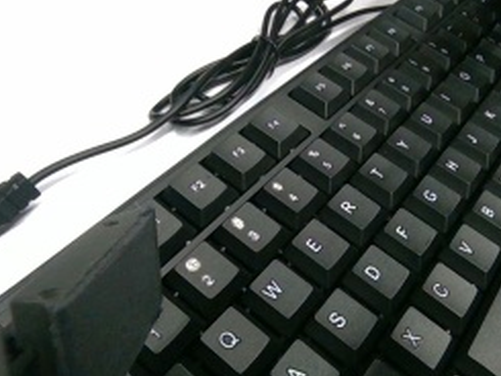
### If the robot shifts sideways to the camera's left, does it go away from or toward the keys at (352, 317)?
away from

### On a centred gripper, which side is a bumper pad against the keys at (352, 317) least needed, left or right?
left

